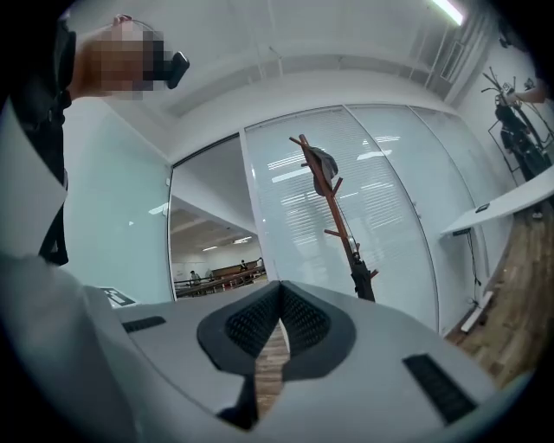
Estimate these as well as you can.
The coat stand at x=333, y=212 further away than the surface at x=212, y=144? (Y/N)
N
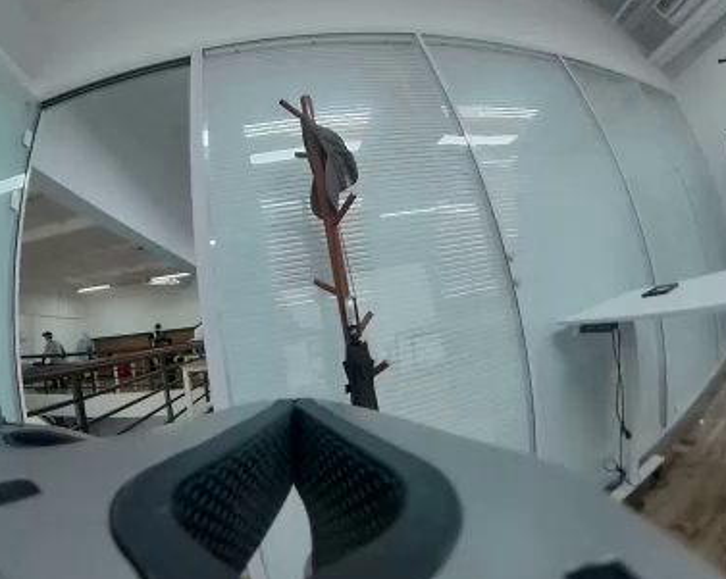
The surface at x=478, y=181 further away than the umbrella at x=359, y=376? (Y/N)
Y
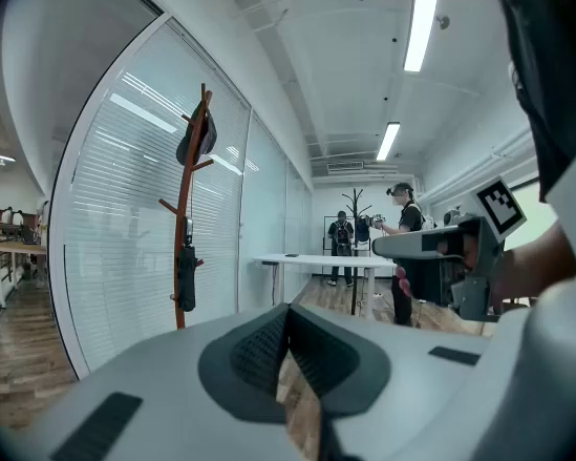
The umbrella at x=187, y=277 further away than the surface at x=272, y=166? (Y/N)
N
